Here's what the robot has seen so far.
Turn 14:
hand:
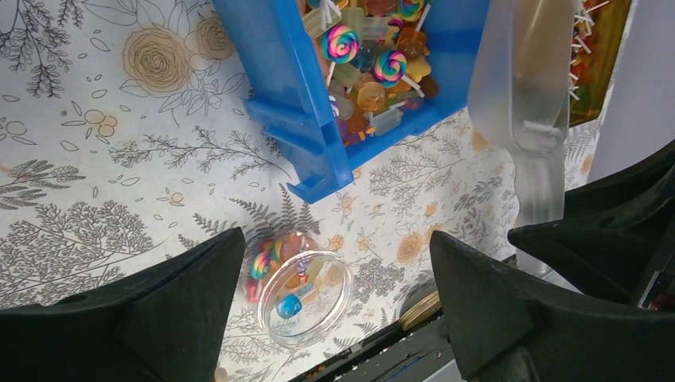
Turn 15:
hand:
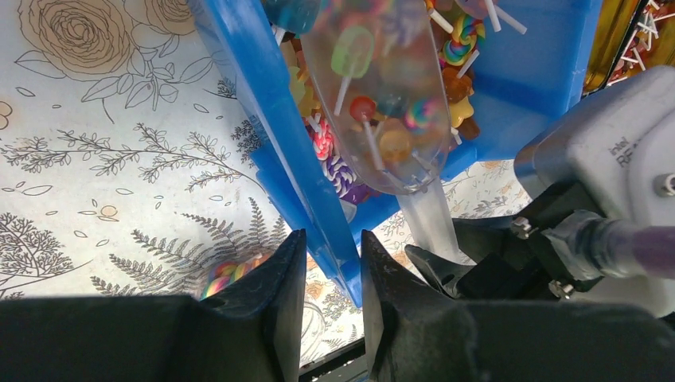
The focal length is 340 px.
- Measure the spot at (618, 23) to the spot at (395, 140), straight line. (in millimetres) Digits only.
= 283
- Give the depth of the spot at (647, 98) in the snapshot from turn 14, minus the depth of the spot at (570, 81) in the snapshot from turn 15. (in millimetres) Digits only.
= 415
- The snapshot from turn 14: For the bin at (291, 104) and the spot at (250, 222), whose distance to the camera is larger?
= spot at (250, 222)
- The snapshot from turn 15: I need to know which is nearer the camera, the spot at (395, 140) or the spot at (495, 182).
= spot at (395, 140)
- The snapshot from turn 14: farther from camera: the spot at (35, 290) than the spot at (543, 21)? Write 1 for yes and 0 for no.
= 1
